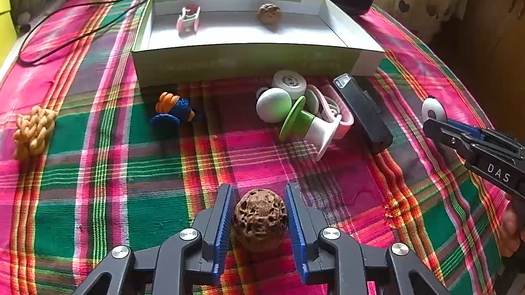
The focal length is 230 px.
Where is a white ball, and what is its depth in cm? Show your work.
Position in the image: (274, 104)
Edge pixels: (263, 120), (284, 90)
Apparent size = sqrt((284 - 263)^2 + (120 - 90)^2) = 37 px
Real size: about 2.6 cm
Depth = focal length * real size / apparent size = 230 * 2.6 / 37 = 16.2 cm
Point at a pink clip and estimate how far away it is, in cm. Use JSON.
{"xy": [187, 23], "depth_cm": 22.1}
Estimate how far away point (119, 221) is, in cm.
10.7
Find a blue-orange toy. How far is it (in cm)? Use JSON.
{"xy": [172, 109], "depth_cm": 14.2}
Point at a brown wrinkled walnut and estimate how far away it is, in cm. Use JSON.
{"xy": [259, 223], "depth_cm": 9.6}
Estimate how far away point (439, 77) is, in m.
0.294
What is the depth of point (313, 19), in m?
0.301
